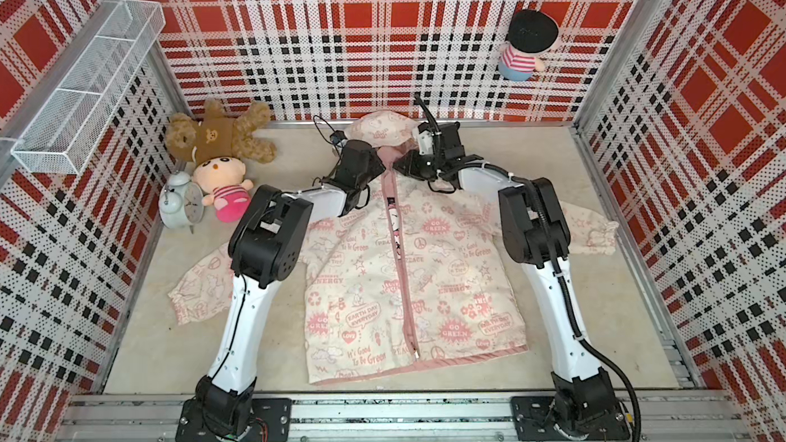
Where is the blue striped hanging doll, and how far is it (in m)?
(532, 32), 0.940 m
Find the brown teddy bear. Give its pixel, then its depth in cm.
(188, 138), 107.5 cm
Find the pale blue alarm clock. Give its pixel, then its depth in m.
(181, 202), 0.930 m
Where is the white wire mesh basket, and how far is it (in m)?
(62, 137), 0.695 m
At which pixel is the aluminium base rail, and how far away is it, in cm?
(141, 427), 76.1 cm
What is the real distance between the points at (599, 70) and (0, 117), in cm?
130.8
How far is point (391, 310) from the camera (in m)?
0.88
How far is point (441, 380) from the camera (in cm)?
80.3
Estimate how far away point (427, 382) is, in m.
0.80
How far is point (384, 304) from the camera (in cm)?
88.4
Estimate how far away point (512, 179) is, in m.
0.73
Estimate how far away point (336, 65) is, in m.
1.13
